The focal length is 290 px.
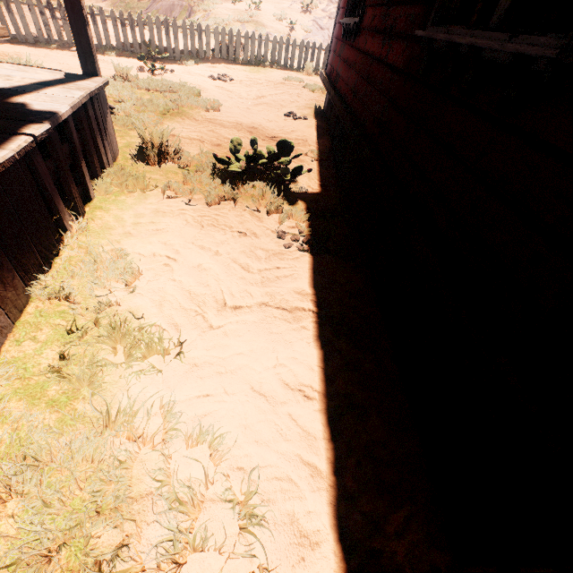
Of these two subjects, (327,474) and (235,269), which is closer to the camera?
(327,474)

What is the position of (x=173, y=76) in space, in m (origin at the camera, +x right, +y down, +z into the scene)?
(-3.17, -5.88, 8.02)

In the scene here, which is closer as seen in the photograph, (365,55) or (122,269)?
(122,269)

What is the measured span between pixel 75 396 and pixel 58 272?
113 cm

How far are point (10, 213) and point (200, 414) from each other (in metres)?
1.79

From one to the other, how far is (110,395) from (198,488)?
0.74 meters

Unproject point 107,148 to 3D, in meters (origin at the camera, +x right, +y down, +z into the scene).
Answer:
(-2.19, -1.70, 3.51)

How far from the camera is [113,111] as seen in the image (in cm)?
490

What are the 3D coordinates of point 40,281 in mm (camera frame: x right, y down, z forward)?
(-1841, -37, 2146)

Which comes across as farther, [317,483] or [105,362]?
[105,362]

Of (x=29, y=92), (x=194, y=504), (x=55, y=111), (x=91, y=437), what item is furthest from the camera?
(x=29, y=92)

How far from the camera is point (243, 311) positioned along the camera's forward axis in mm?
2311

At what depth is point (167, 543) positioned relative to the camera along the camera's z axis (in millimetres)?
1275

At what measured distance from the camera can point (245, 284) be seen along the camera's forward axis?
2.55m

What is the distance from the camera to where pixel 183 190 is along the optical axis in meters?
3.48

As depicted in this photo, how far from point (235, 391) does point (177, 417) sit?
369mm

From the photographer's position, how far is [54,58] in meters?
7.45

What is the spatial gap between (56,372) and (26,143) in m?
1.52

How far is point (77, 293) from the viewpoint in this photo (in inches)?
82.4

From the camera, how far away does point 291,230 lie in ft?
10.8

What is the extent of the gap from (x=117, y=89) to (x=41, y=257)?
540cm

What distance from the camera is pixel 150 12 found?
55.1ft

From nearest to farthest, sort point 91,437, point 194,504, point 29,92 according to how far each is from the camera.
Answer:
point 194,504 < point 91,437 < point 29,92
